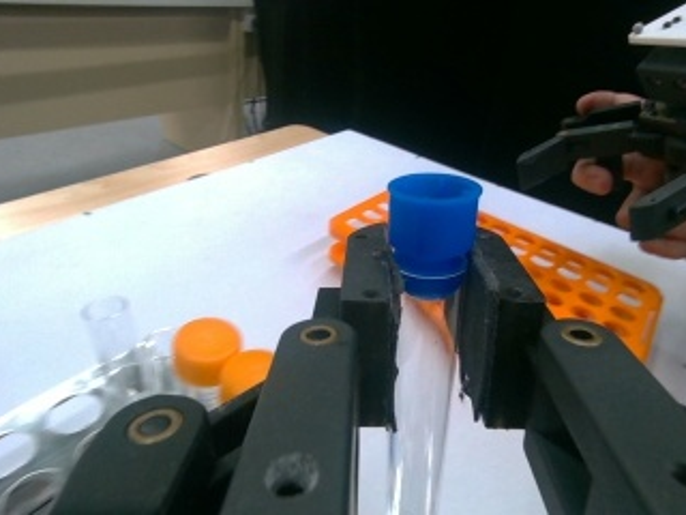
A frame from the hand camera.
Work out how far the spot at (333, 138) is from the camera's viewpoint. Report lengths in millimetres.
669 mm
The spot at (337, 219) closer than the blue-capped tube located at (434, 243)?
No
Please give distance of the blue-capped tube located at (434, 243) from the spot at (284, 340). Report lengths in millimetres.
36 mm
What's the distance to the spot at (425, 368) from the camera position (millimetres)?
96 mm
The spot at (52, 417) — depth (millimetres)?
181 mm
the depth at the spot at (534, 67) (millimetres)?
1063 mm
how far the spot at (52, 417) from the spot at (333, 138)
Report lengths in millimetres.
549 mm
